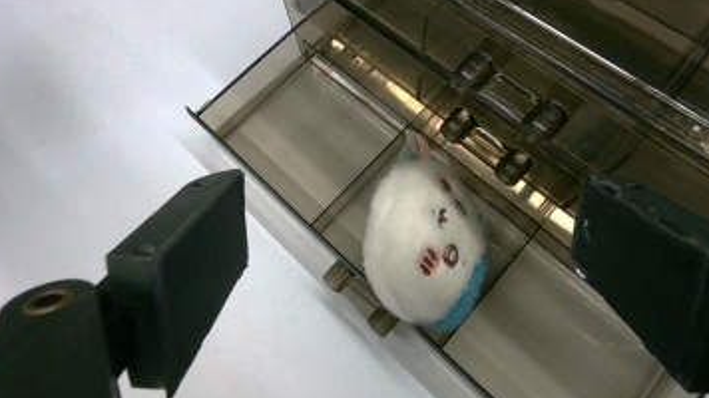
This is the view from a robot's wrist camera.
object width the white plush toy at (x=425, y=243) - 2 inches
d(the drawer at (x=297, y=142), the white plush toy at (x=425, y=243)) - 4 inches
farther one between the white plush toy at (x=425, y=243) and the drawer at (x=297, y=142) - the drawer
